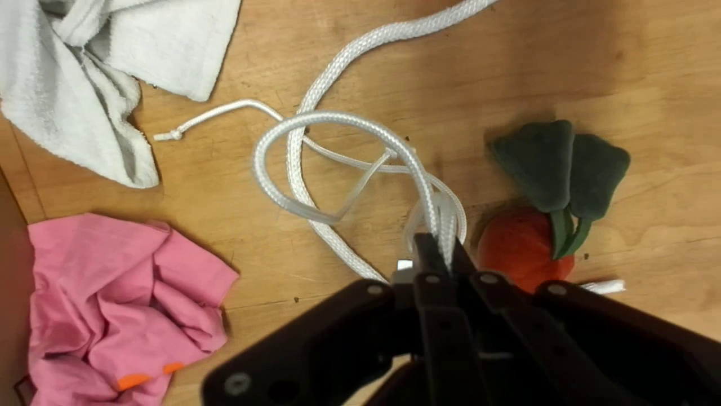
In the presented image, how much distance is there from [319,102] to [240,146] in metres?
0.09

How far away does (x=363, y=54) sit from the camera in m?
0.37

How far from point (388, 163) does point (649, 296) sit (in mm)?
299

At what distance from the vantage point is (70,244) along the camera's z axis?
0.39 m

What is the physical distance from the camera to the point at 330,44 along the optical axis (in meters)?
0.37

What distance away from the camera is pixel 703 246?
405 mm

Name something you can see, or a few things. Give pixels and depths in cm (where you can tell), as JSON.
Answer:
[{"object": "thin white rope", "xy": [337, 116]}, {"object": "red plush fruit", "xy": [521, 248], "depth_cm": 34.1}, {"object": "white towel", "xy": [73, 90], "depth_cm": 34.1}, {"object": "pink shirt", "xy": [124, 316], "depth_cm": 37.1}, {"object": "thick white rope", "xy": [332, 70]}]

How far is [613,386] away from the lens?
76 mm

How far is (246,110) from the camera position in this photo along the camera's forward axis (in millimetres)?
382

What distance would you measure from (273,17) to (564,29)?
254 millimetres

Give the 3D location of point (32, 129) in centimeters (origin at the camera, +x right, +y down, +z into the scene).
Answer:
(-25.7, -6.0, 32.4)

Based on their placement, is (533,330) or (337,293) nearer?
(533,330)

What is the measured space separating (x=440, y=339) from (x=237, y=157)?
1.108 feet

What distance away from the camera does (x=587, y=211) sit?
327 millimetres

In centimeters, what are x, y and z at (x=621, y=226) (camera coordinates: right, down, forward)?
(25.2, 2.1, 40.2)

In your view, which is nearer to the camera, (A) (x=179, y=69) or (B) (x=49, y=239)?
(A) (x=179, y=69)

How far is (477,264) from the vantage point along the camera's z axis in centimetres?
37.8
